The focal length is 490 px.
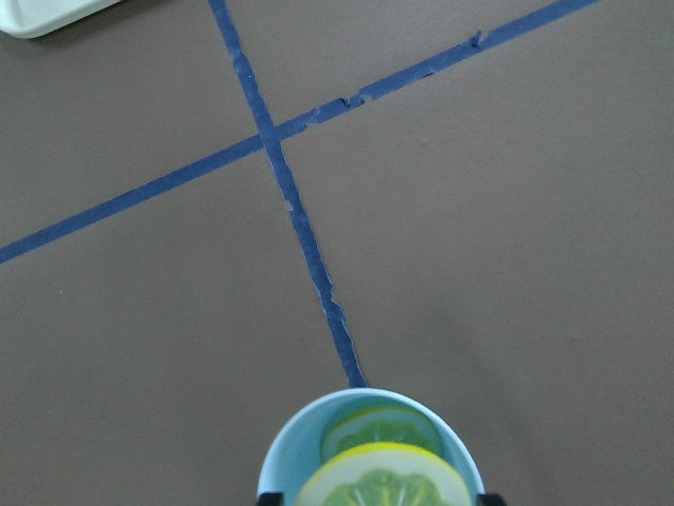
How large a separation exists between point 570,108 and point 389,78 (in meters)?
0.100

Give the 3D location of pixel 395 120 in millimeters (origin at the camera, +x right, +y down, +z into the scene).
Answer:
(32, -74, 275)

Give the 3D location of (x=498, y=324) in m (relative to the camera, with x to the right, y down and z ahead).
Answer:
(0.081, 0.037, 0.247)

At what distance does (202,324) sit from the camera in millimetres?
274

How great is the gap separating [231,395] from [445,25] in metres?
0.241

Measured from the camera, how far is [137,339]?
27.9cm

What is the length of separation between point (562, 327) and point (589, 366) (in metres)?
0.022

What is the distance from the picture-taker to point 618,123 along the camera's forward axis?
254mm

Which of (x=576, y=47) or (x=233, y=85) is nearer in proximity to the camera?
(x=576, y=47)

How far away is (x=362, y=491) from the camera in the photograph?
0.147 metres

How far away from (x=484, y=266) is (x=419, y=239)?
1.43 inches

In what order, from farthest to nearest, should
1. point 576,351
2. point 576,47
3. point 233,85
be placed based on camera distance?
1. point 233,85
2. point 576,47
3. point 576,351

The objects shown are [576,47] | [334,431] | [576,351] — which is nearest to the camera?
[334,431]

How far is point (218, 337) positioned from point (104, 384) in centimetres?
7.3

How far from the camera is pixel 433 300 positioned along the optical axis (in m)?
0.255

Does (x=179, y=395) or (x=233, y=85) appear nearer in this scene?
(x=179, y=395)

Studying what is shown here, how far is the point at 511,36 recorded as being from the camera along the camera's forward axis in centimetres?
27.2

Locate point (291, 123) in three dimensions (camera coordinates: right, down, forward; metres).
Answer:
(-0.028, -0.075, 0.286)

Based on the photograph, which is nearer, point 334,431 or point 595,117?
point 334,431

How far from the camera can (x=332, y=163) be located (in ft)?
0.911

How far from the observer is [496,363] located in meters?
0.244

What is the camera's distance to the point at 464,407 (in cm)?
24.3

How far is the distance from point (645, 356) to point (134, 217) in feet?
0.937
